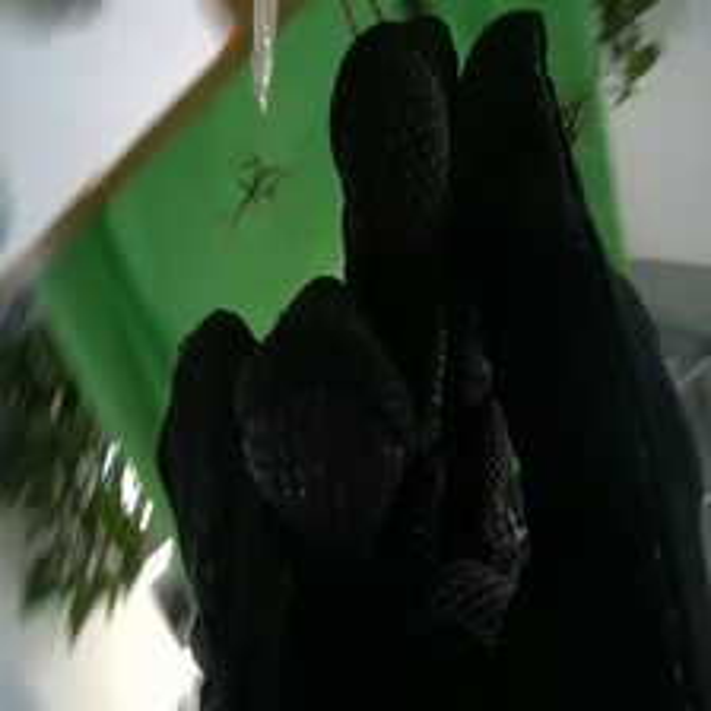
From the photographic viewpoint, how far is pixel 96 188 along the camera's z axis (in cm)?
33.9

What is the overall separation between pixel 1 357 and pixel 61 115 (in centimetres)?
304.3

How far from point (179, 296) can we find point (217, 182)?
252 mm

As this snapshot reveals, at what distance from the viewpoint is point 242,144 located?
1.136 meters

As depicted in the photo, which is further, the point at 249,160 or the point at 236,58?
the point at 249,160

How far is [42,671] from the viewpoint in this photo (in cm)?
232.8

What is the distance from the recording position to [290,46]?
43.61 inches

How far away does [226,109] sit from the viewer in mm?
1109

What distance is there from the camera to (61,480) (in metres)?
2.537

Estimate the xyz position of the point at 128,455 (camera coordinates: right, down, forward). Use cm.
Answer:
(-79.2, 19.9, 122.4)

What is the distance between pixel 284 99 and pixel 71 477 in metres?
2.513

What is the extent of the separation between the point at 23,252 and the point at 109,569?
2.957 meters

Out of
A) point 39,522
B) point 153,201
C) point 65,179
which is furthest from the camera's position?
point 39,522

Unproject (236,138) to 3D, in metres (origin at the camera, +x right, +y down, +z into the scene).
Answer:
(-0.387, -0.382, 1.129)

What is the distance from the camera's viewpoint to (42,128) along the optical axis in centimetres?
23.9

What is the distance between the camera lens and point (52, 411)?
2.507m

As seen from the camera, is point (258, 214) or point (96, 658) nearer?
point (258, 214)

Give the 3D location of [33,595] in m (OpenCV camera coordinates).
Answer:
(-2.202, 0.923, 2.410)

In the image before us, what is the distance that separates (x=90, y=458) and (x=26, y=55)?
9.921 feet

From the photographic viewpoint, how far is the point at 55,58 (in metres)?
0.209

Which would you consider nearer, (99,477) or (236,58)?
(236,58)

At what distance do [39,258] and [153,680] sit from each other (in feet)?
11.312

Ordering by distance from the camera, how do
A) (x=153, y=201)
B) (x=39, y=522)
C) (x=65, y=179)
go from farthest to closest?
(x=39, y=522) > (x=153, y=201) > (x=65, y=179)
